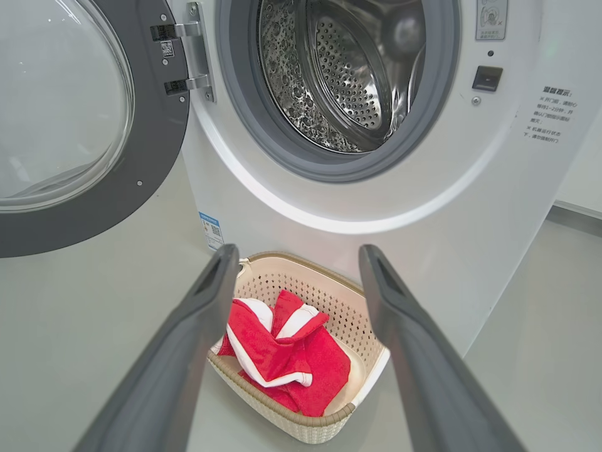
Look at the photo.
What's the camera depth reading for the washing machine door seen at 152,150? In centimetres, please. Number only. 45.3
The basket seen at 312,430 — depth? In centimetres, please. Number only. 35.4
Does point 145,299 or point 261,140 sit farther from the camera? point 145,299
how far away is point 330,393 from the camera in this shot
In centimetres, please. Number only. 43.0
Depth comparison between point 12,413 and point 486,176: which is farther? point 12,413
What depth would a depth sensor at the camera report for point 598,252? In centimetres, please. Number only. 76.6
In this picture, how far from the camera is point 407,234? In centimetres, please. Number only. 39.8
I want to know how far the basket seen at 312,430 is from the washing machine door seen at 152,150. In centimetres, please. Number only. 44.3
